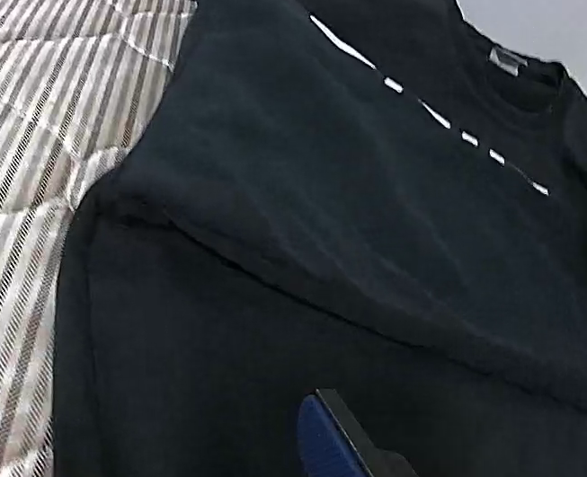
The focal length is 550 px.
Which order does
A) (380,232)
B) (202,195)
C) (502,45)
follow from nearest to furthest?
(202,195) → (380,232) → (502,45)

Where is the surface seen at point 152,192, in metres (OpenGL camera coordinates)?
(-0.056, 0.018, -0.216)

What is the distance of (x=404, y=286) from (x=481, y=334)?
0.162 ft

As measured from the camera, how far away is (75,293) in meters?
0.185

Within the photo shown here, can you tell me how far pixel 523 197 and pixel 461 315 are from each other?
0.155 meters

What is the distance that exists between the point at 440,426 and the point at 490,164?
0.729ft

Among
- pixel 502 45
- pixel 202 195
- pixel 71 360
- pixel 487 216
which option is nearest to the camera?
pixel 71 360

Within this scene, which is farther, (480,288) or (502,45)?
(502,45)

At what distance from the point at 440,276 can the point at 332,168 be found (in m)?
0.080

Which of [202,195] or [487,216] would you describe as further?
[487,216]

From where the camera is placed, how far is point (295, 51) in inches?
13.33

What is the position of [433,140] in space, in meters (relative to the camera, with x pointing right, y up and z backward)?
(0.097, 0.064, -0.364)

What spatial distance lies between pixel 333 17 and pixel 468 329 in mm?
242

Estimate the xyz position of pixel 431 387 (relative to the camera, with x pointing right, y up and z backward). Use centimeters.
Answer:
(6.4, -6.4, -23.5)

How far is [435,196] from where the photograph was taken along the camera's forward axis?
0.325m

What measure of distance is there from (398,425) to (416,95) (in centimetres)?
25.4

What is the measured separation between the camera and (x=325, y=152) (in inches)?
11.89

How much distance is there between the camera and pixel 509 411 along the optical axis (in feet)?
0.811

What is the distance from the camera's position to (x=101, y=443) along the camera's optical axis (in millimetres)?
157

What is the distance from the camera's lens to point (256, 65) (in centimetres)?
32.0

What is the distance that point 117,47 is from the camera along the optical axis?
0.318 metres

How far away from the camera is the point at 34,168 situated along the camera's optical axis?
0.760 ft

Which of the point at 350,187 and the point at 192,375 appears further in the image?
the point at 350,187
